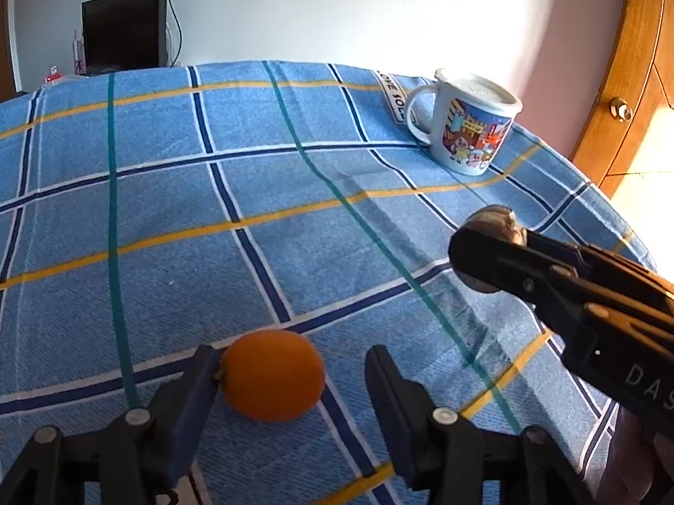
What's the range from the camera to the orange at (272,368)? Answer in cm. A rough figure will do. Around 11 centimeters.
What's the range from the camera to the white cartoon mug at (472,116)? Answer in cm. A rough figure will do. Around 26 centimeters.
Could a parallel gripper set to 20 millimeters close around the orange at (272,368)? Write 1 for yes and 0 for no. 0
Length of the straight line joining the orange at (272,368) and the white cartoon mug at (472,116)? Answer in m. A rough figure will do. They're about 0.29 meters apart.
